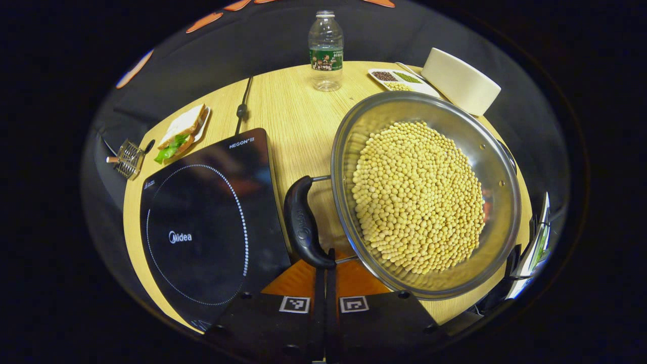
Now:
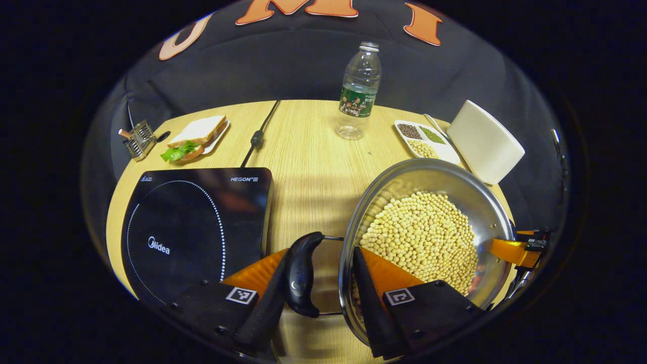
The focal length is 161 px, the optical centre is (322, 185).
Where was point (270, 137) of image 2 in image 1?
[254, 107]
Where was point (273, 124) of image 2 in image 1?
[252, 96]
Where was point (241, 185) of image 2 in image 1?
[240, 150]
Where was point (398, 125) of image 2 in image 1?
[372, 73]
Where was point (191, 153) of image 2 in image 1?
[183, 145]
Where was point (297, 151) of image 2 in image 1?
[283, 112]
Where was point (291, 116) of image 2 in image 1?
[268, 85]
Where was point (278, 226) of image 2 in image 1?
[286, 178]
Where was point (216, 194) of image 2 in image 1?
[219, 165]
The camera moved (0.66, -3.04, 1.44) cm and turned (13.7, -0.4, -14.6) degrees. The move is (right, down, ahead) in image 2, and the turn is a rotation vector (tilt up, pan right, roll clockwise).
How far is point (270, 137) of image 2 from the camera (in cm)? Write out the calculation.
Match in image 1: (254, 107)
Lens distortion: too large to triangulate
Depth ≈ 29.9 cm
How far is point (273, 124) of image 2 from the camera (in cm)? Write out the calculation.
Match in image 1: (252, 96)
Lens distortion: too large to triangulate
Depth ≈ 33.1 cm
